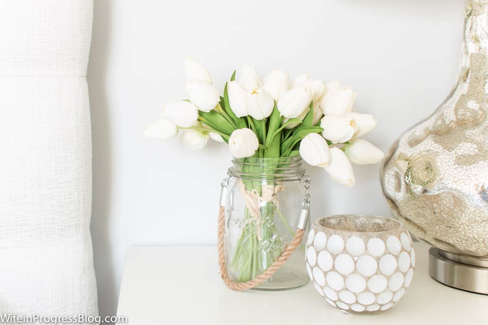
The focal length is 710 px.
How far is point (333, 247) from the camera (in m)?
0.820
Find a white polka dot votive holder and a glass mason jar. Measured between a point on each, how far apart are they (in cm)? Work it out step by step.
White polka dot votive holder: at (360, 262), depth: about 80.6 cm
Glass mason jar: at (264, 220), depth: about 91.4 cm
Difference across the image: about 11.3 cm
Depth difference = 91.4 - 80.6 = 10.8 cm
Straight-line distance = sqrt(difference across the image^2 + depth difference^2) = sqrt(11.3^2 + 10.8^2) = 15.6 cm
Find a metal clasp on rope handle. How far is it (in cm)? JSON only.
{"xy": [304, 203], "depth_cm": 91.8}
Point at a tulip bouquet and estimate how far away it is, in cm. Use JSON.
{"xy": [271, 132], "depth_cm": 90.5}
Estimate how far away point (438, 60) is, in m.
1.125
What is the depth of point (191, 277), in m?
0.967
